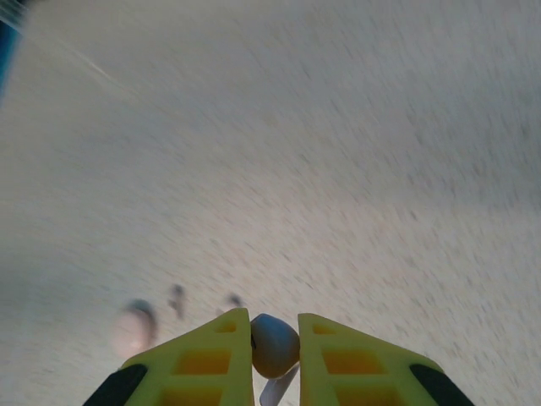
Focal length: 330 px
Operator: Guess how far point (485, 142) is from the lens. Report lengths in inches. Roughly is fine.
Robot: In camera coordinates, point (485, 142) has a depth of 10 inches.
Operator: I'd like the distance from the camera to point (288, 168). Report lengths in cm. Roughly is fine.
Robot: Point (288, 168) appears at a camera distance of 33 centimetres.
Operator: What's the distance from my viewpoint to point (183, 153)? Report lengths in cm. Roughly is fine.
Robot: The distance from the camera to point (183, 153) is 39 centimetres.
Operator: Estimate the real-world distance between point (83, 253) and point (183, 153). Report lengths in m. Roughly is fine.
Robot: The Euclidean distance from point (83, 253) to point (183, 153) measures 0.18 metres.
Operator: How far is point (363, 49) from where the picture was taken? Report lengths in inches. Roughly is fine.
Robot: The estimated depth of point (363, 49) from the camera is 13 inches.
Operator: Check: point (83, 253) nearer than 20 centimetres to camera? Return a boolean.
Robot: False
